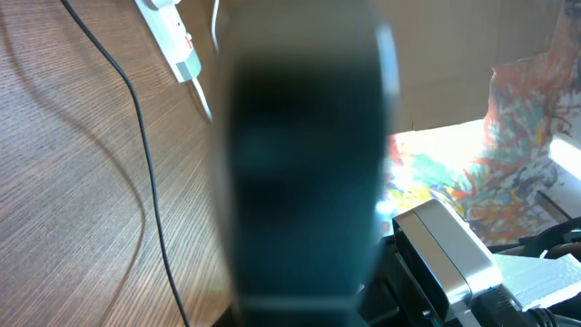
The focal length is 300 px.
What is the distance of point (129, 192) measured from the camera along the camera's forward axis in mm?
301

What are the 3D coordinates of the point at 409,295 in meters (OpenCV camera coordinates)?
(0.065, 0.072, 0.159)

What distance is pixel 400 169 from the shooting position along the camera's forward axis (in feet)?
8.402

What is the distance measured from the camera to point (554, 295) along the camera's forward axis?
0.348 ft

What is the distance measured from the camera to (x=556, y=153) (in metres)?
2.518

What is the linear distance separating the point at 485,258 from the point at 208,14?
62.0cm

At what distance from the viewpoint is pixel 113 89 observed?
300 mm

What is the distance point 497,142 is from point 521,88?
45.7cm

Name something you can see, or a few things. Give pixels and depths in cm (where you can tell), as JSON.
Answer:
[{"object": "socket", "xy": [168, 33], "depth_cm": 38.3}, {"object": "black cable", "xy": [144, 137]}]

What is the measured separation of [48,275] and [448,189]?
2942mm

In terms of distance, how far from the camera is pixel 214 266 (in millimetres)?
454

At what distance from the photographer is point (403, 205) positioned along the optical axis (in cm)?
271.5

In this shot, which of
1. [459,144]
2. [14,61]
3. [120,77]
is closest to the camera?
[14,61]

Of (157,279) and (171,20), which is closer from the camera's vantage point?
(157,279)

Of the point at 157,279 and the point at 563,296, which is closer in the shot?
the point at 563,296

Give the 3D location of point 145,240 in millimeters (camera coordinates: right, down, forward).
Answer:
(-156, 81, 315)

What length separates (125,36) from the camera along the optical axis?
33.1 cm

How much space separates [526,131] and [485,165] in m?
0.417
